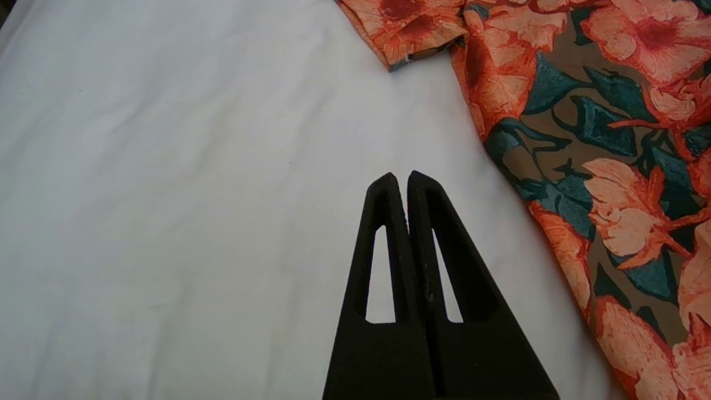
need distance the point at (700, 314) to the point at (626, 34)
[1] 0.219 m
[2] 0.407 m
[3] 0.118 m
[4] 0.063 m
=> [1] 0.219 m
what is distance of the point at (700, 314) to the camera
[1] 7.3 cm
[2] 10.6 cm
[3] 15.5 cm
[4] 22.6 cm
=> [4] 22.6 cm
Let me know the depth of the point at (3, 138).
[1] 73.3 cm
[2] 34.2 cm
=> [2] 34.2 cm
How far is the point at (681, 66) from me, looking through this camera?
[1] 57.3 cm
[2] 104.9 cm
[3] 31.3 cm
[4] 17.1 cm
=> [3] 31.3 cm
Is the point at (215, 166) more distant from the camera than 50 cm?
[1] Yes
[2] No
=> [2] No
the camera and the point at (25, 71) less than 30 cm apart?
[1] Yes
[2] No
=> [2] No
